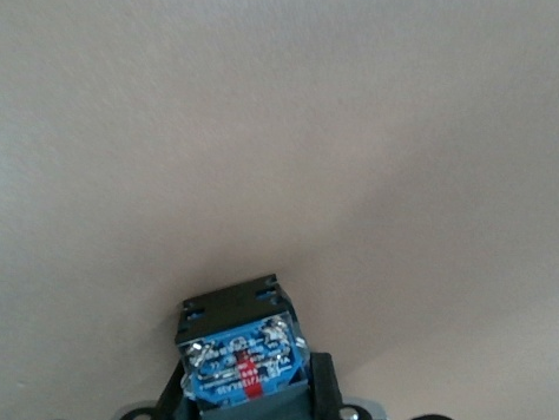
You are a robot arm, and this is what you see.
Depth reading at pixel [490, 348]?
0.180m
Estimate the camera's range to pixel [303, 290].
0.159m
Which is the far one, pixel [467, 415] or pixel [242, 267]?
pixel [467, 415]
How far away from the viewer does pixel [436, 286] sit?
0.168m
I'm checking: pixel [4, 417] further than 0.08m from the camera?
yes
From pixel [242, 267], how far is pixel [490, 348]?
0.106m
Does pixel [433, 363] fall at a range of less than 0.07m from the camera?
no
